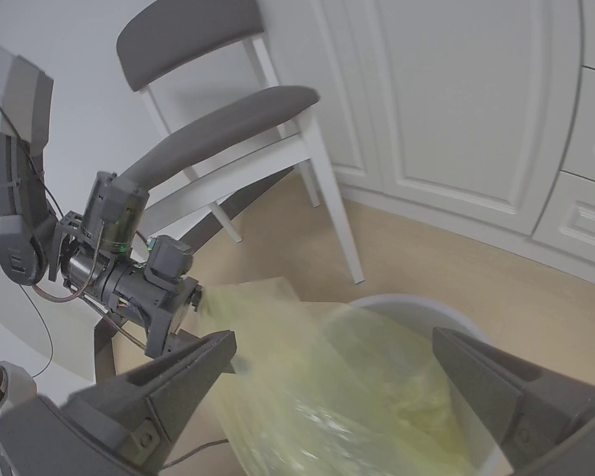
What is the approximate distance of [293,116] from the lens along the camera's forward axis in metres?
0.240

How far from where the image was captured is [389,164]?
0.494 m

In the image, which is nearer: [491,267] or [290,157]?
[290,157]

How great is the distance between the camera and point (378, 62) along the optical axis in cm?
32.1

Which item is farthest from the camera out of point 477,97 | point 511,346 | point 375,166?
point 375,166

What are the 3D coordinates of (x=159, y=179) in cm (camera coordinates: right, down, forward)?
(-17.8, -7.2, 24.7)

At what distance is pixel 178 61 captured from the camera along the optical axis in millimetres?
411

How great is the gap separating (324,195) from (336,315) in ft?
0.616

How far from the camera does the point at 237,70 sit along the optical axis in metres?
0.705

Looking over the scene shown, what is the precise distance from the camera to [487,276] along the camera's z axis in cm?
38.0

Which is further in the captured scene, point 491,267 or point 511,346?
point 491,267

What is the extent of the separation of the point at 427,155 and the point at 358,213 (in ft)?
1.057

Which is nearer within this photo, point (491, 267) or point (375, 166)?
point (491, 267)

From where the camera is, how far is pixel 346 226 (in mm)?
391

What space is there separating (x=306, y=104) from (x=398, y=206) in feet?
1.512

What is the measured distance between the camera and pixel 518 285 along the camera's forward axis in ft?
1.075

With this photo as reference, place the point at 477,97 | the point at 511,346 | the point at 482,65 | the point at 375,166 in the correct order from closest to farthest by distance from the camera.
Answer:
1. the point at 482,65
2. the point at 477,97
3. the point at 511,346
4. the point at 375,166

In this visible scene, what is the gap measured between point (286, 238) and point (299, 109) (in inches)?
20.83

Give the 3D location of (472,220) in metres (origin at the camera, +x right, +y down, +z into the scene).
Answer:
(0.425, -0.039, 0.418)

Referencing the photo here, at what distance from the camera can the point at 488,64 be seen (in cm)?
18.6

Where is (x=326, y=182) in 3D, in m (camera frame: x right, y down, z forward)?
(0.044, -0.087, 0.325)

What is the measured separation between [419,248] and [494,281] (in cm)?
21.0

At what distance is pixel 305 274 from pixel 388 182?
1.127ft
